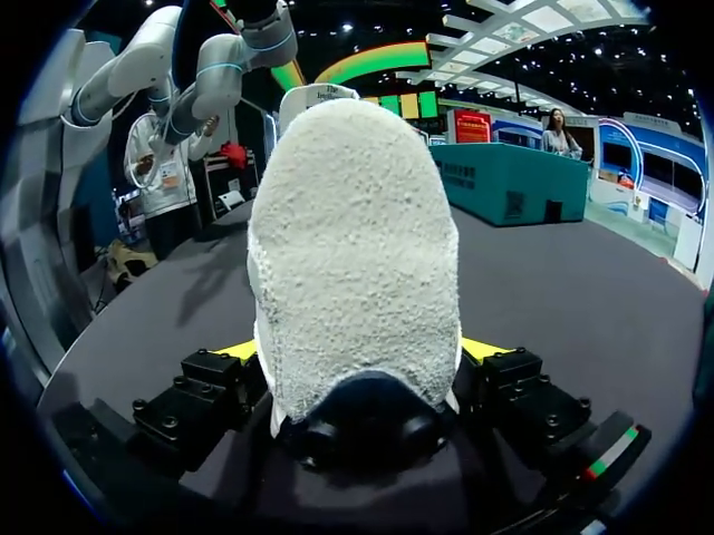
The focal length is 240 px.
sensor-to-point [463, 266] distance ... 23.4 cm.
3D dist point [216, 197] to point [254, 312] ... 210.6 cm.
depth reading for point [427, 103] ... 603.1 cm.
point [235, 264] / point [245, 353] distance ... 23.5 cm.
point [245, 353] or point [254, 312] nearer camera ... Point [245, 353].
3D distance between point [427, 103] and point [441, 146] ... 735.4 cm.
camera-to-point [235, 264] distance ... 28.4 cm.
